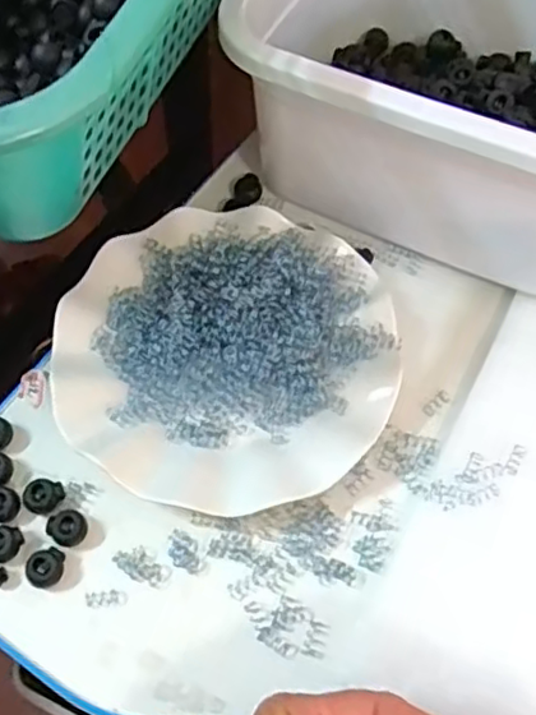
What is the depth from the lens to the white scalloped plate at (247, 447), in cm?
40.0
